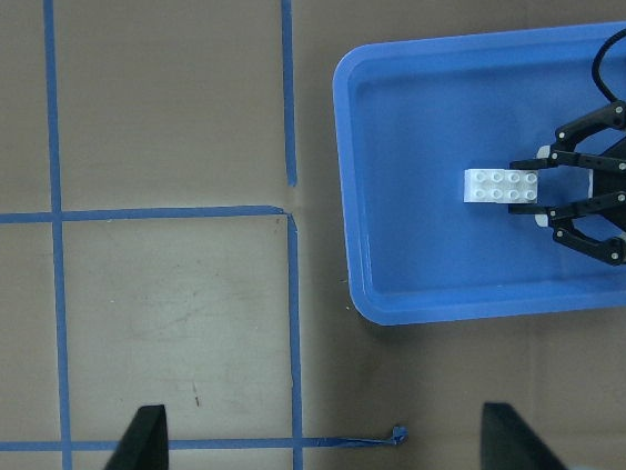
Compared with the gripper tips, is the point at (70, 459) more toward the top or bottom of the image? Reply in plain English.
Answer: The point at (70, 459) is nearer the bottom of the image than the gripper tips.
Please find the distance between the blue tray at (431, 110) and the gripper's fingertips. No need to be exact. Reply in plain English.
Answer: The gap is 41 centimetres.
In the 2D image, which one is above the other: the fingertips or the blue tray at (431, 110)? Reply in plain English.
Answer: In the 2D image, the blue tray at (431, 110) is above the fingertips.
